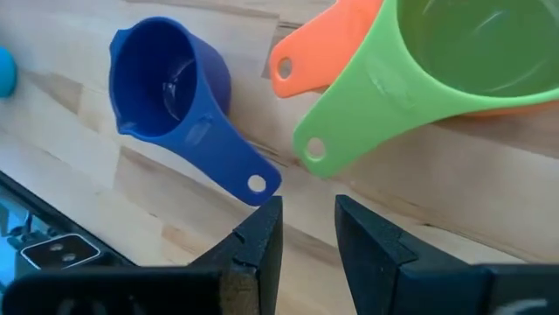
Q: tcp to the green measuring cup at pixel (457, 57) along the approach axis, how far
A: 2.3 inches.
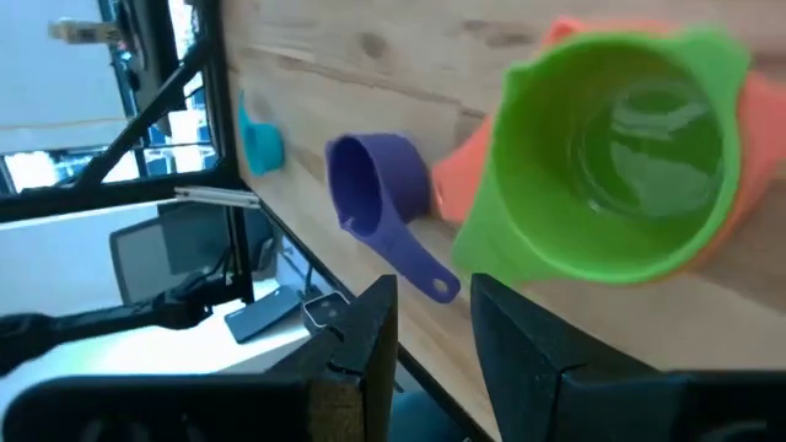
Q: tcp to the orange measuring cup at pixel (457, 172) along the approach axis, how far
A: 3.6 inches.
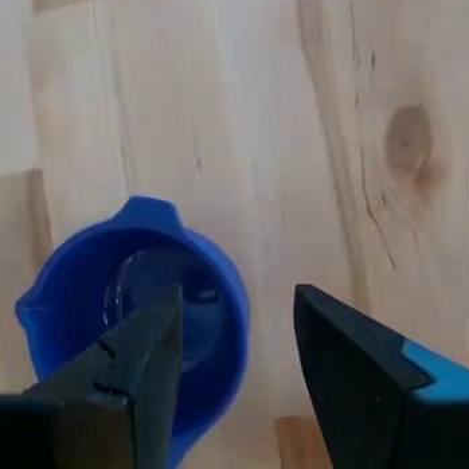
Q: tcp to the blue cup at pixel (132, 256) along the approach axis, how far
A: 2.5 inches.
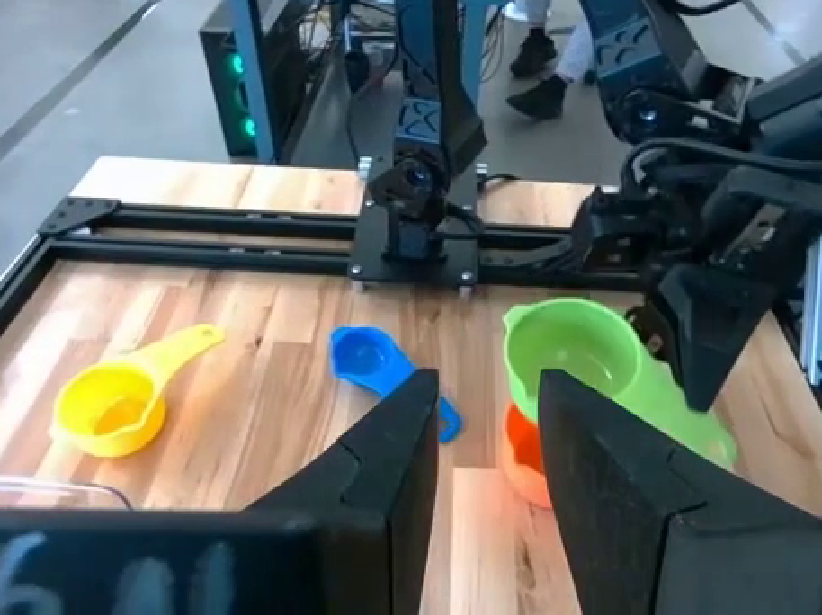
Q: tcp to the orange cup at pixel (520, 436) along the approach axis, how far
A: 10.2 inches.
